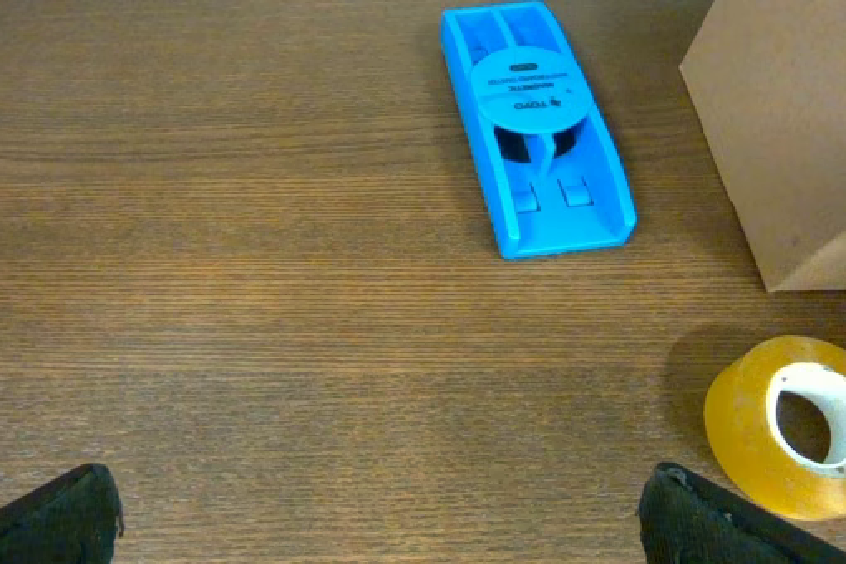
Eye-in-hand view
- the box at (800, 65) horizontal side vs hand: Right.
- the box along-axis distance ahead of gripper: 142 millimetres.
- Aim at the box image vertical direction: Up.
